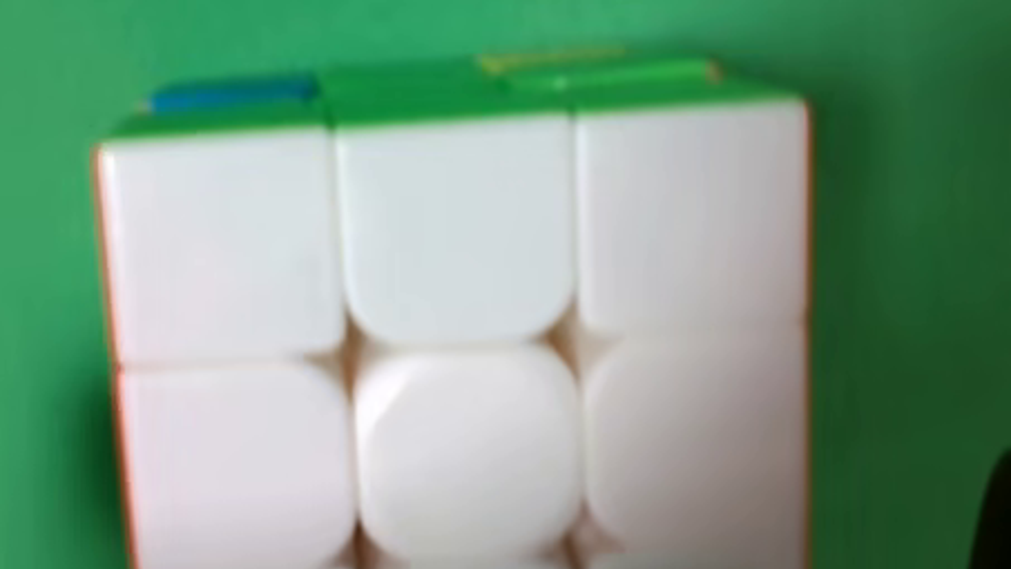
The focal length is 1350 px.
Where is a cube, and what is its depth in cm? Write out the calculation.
Position in the image: (463, 411)
Edges: (117, 423), (806, 390)
Size in the image = sqrt((806 - 117)**2 + (423 - 390)**2) = 690 px
Physical size ~ 6.1 cm
Distance = focal length * physical size / size in the image = 1350 * 6.1 / 690 = 11.9 cm
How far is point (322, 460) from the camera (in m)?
0.121
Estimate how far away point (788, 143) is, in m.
0.117
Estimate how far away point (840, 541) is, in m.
0.180
